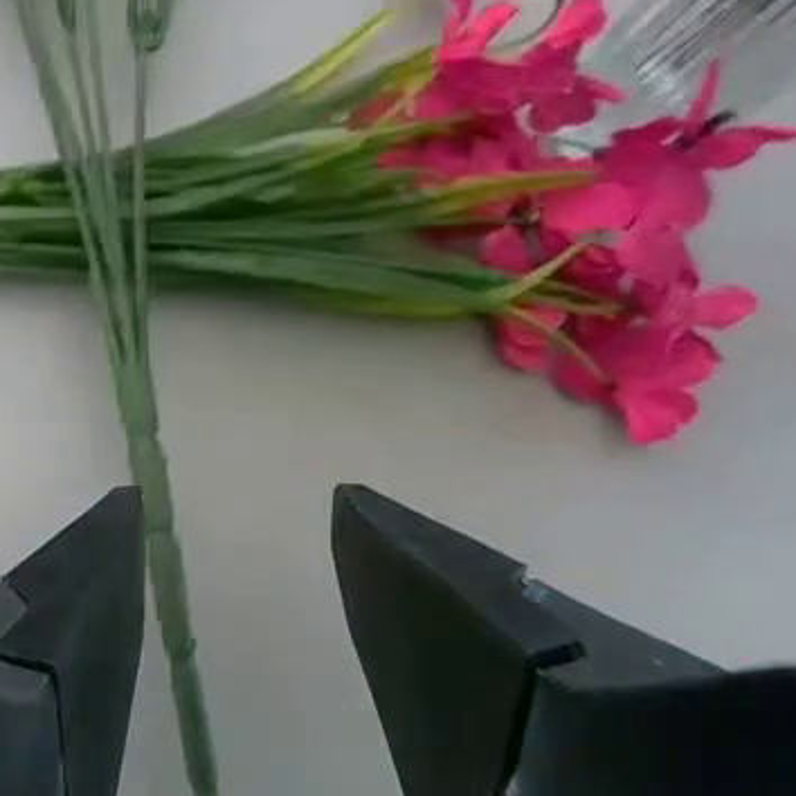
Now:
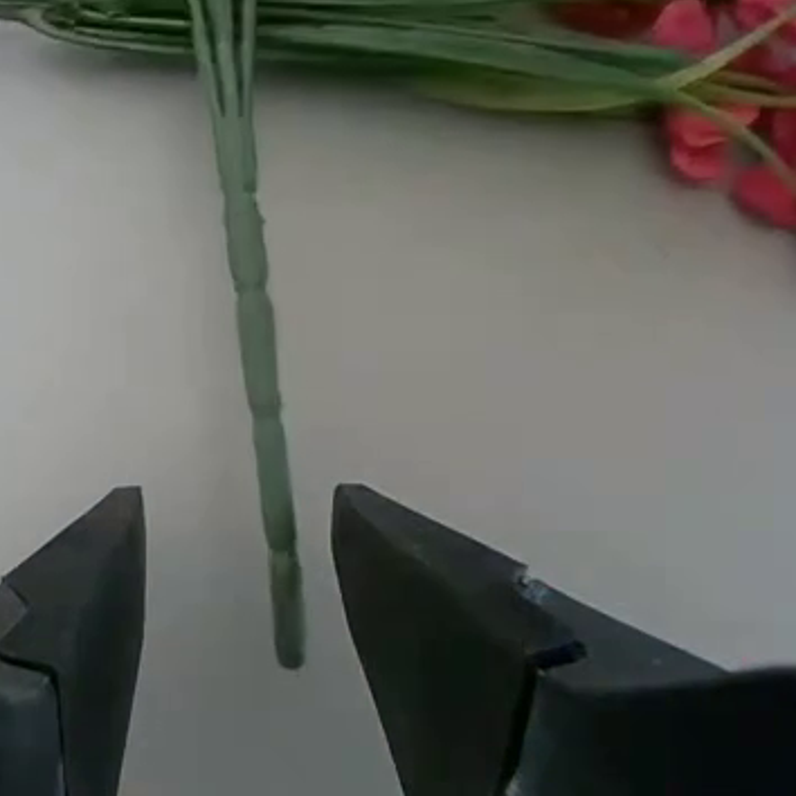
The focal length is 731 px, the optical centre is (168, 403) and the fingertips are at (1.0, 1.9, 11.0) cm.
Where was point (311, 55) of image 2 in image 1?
[194, 274]
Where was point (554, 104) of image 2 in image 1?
[405, 313]
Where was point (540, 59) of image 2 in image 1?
[392, 276]
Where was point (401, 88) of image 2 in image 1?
[272, 297]
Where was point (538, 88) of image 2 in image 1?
[392, 297]
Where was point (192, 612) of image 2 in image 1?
out of view
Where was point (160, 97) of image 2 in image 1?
[46, 307]
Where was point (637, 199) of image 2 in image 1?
[477, 382]
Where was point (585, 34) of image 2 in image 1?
[426, 254]
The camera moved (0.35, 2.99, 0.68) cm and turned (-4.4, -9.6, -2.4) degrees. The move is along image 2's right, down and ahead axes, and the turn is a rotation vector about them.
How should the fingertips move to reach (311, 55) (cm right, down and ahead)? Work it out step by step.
In image 1: (194, 274)
Lens distortion: small
Corrected for the turn = (194, 274) rotated by (4.4, 9.6, 2.4) degrees = (327, 216)
Disparity in y = 216 - 55 = 161 px
Pixels from centre = 216 - 403 = -187 px
Depth = (focal length * move down - pixels from centre * move ahead) / disparity = (731 * 2.99 - (-187) * 0.68) / 161 = (2185.69 - (-127.16)) / 161 = 2312.85 / 161 = 14.4 cm
Right of the camera = (x - centre x) * depth / focal length = (311 - 168) * 14.4 / 731 = 2.8 cm
Down from the camera = (y - centre y) * depth / focal length = (55 - 403) * 14.4 / 731 = -6.9 cm
Offset = (right, down, depth) - fingertips = (2.8, -6.9, 14.4) - (1.0, 1.9, 11.0) = (1.8, -8.8, 3.4) cm
Is that point where the fingertips would close? no
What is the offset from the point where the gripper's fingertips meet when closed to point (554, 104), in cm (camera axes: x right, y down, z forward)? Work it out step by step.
In image 1: (405, 313)
Lens distortion: small
Corrected for the turn = (405, 313) rotated by (4.4, 9.6, 2.4) degrees = (559, 260)
Disparity in y = 260 - 104 = 156 px
Pixels from centre = 260 - 403 = -143 px
Depth = (focal length * move down - pixels from centre * move ahead) / disparity = (731 * 2.99 - (-143) * 0.68) / 156 = (2185.69 - (-97.24)) / 156 = 2282.93 / 156 = 14.6 cm
Right of the camera ~ 7.8 cm
Down from the camera ~ -6.1 cm
Offset = (right, down, depth) - fingertips = (7.8, -6.1, 14.6) - (1.0, 1.9, 11.0) = (6.8, -8.0, 3.6) cm
Is that point where the fingertips would close? no
